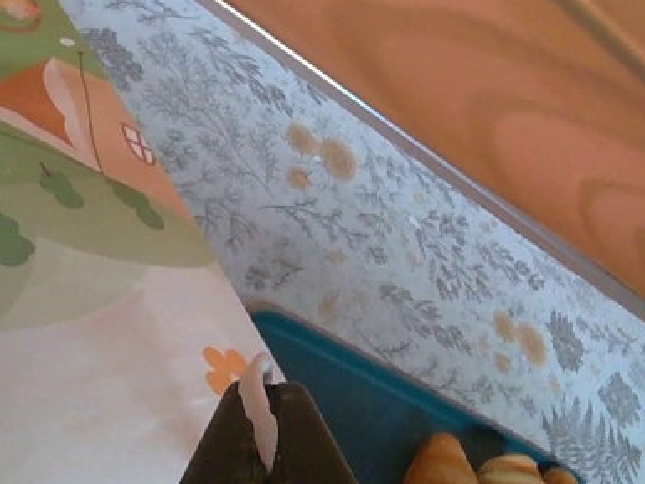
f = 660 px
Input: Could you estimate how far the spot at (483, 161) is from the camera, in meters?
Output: It's roughly 0.697 m from the lens.
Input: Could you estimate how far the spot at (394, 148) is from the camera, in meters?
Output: It's roughly 0.620 m from the lens.
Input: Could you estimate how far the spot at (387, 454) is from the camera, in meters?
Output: It's roughly 0.475 m from the lens.
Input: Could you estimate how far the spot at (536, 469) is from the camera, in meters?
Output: It's roughly 0.520 m from the lens.
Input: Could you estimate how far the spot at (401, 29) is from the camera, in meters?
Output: It's roughly 0.574 m from the lens.
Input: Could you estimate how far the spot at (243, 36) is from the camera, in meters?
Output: It's roughly 0.543 m from the lens.
